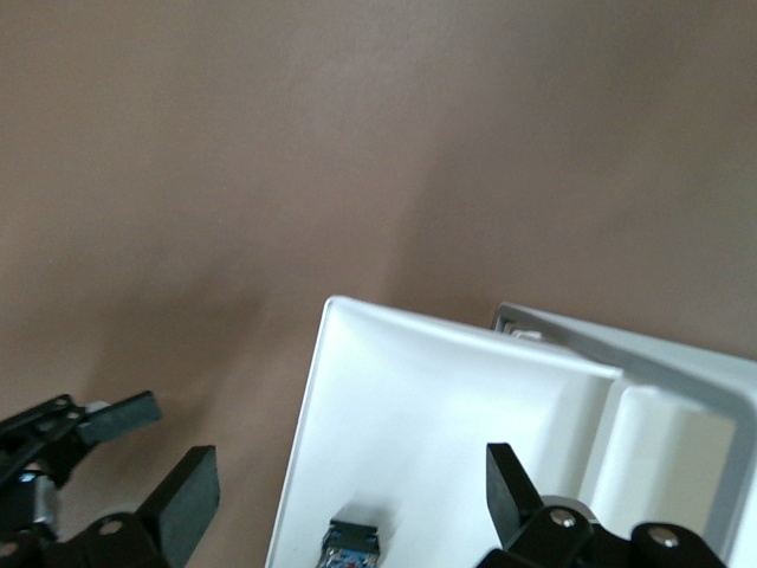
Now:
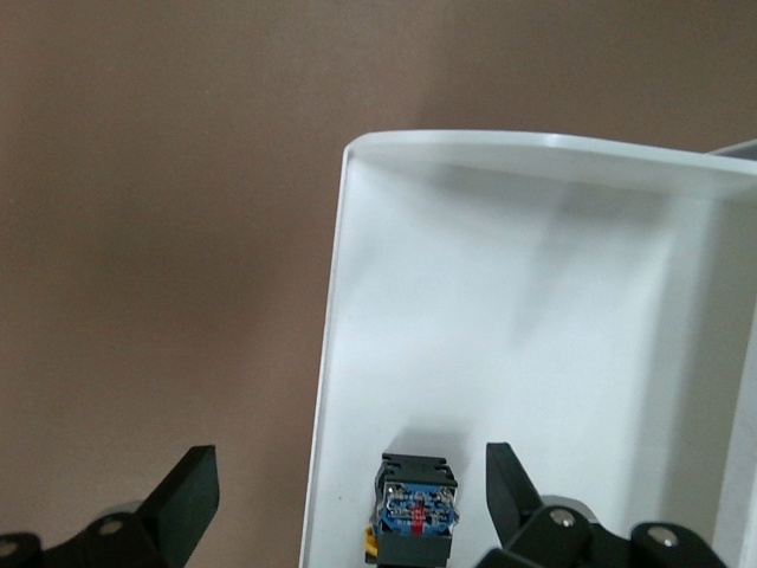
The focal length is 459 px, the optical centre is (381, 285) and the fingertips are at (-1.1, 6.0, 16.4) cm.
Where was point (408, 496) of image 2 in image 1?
[344, 559]
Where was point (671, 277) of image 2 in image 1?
[561, 408]
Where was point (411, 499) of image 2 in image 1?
[345, 561]
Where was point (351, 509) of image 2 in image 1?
[302, 559]
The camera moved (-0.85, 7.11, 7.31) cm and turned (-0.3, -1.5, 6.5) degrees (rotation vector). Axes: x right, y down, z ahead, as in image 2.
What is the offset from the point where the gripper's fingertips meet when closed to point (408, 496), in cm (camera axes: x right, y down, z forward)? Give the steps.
Match in image 1: (344, 559)
Lens distortion: small
Corrected for the turn = (344, 559) rotated by (0.3, 1.5, -6.5) degrees = (387, 557)
Shift in y = 557 − 496 = 61 px
Pixels from centre = 557 − 285 = 272 px
Depth = (focal length × move down − pixels from centre × move ahead) ÷ shift = (459 × 7.11 − 272 × 7.31) ÷ 61 = (3263.49 − 1988.32) ÷ 61 = 1275.17 ÷ 61 = 20.9 cm
Right of the camera = (x − centre x) × depth ÷ focal length = (408 − 381) × 20.9 ÷ 459 = 1.2 cm
Down from the camera = (y − centre y) × depth ÷ focal length = (496 − 285) × 20.9 ÷ 459 = 9.6 cm
Offset = (right, down, depth) − fingertips = (1.2, 9.6, 20.9) − (-1.1, 6.0, 16.4) = (2.3, 3.6, 4.5) cm
Between the fingers? no
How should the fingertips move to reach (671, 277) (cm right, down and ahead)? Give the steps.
Match in image 1: (561, 408)
Lens distortion: small
Corrected for the turn = (561, 408) rotated by (0.3, 1.5, -6.5) degrees = (588, 385)
Shift in y = 385 − 277 = 108 px
Pixels from centre = 385 − 285 = 100 px
Depth = (focal length × move down − pixels from centre × move ahead) ÷ shift = (459 × 7.11 − 100 × 7.31) ÷ 108 = (3263.49 − 731) ÷ 108 = 2532.49 ÷ 108 = 23.4 cm
Right of the camera = (x − centre x) × depth ÷ focal length = (671 − 381) × 23.4 ÷ 459 = 14.8 cm
Down from the camera = (y − centre y) × depth ÷ focal length = (277 − 285) × 23.4 ÷ 459 = -0.4 cm
Offset = (right, down, depth) − fingertips = (14.8, -0.4, 23.4) − (-1.1, 6.0, 16.4) = (15.9, -6.4, 7.0) cm
Between the fingers? no
